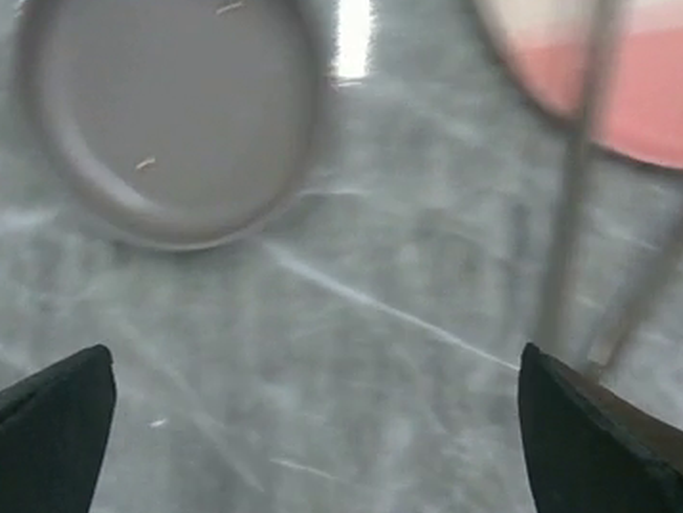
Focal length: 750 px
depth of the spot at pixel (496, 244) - 31.7 centimeters.
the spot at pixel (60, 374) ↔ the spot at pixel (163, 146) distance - 16.8 centimeters.
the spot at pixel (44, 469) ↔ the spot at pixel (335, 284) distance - 19.7 centimeters.
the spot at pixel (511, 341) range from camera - 32.5 centimeters.
